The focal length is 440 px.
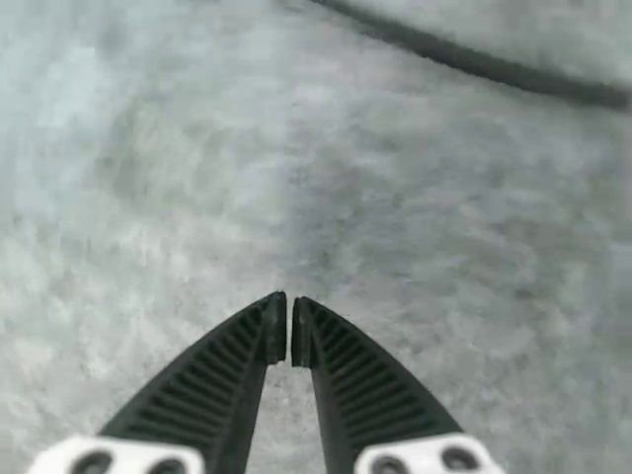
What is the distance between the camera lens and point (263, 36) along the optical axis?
11.8cm

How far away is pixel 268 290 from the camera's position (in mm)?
134

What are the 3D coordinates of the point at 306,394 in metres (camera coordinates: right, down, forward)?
(-0.006, 0.050, 0.142)

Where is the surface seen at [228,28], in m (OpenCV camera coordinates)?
(-0.026, -0.055, 0.118)

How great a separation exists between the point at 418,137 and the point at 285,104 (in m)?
0.04

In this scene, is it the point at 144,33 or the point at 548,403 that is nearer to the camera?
the point at 144,33

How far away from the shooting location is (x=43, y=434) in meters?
0.15

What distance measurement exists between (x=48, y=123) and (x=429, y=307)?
12.1 cm

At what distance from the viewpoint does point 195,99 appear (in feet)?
0.40

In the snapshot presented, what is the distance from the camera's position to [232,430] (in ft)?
0.28

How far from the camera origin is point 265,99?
0.12 m

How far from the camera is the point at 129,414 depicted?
0.267 feet

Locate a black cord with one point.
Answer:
(474, 59)

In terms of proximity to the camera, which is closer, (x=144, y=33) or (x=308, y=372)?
(x=144, y=33)

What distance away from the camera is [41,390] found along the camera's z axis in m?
0.14

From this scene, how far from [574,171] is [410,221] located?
47 millimetres

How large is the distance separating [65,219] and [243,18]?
7.6 cm
